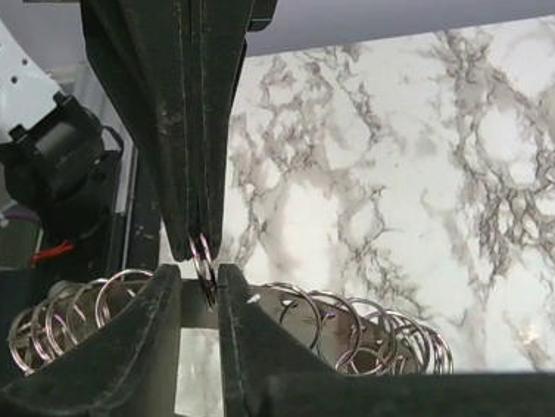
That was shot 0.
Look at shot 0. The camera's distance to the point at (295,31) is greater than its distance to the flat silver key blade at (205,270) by 61 centimeters.
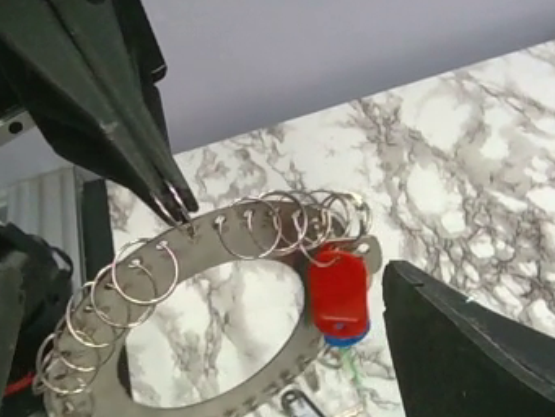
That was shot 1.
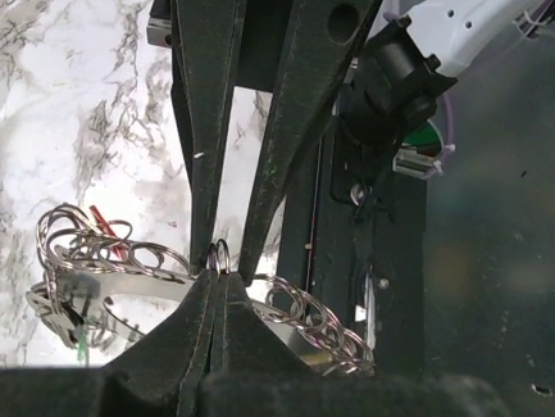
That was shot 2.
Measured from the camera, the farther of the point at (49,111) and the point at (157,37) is the point at (49,111).
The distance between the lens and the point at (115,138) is 50 centimeters.
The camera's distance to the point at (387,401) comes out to 3 centimeters.
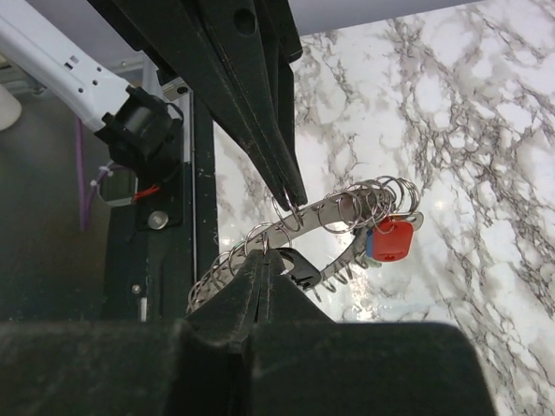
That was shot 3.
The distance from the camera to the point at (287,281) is 10 centimeters.
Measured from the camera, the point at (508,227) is 46 centimeters away.
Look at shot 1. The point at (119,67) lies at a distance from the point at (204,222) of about 6 centimeters.
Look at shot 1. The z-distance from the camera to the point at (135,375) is 59 centimeters.
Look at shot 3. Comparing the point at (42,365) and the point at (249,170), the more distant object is the point at (249,170).
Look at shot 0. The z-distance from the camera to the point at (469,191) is 56 centimeters.
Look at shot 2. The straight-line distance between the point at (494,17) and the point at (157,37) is 34 centimeters.
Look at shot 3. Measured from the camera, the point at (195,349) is 4 centimeters away.
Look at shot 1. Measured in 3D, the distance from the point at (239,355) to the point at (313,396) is 8 centimeters.
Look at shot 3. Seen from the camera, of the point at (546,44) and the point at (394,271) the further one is the point at (546,44).
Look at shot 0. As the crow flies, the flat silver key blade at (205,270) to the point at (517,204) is 47 centimeters.
